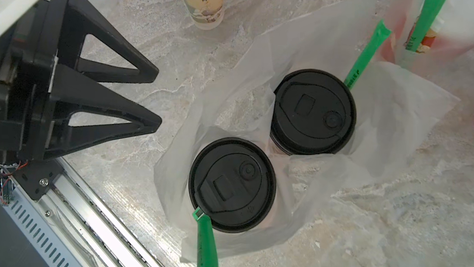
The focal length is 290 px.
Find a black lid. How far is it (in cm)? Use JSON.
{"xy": [231, 184], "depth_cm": 28.2}
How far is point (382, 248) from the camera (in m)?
0.409
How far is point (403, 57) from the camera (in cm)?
34.6
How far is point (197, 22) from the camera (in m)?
0.502
